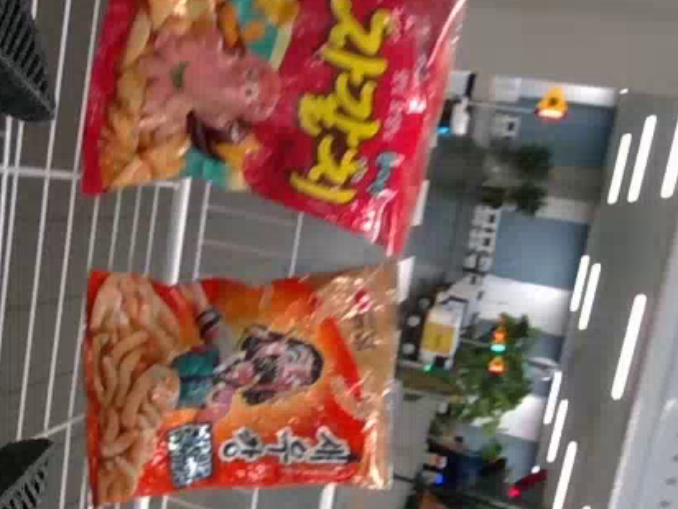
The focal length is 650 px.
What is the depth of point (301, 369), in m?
0.431
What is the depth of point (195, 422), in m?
0.430
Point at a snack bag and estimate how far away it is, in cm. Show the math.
Location: (224, 382)
Opposite edges: (88, 388), (391, 380)
Size in the image = sqrt((391 - 88)^2 + (388 - 380)^2) = 303 px
True size ≈ 20.6 cm
Depth = focal length * true size / size in the image = 650 * 20.6 / 303 = 44.2 cm
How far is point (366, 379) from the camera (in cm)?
44.6
